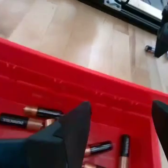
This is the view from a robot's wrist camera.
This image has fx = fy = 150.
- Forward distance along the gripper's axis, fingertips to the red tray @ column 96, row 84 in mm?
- about 56 mm
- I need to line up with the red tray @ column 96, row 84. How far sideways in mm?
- 20 mm left
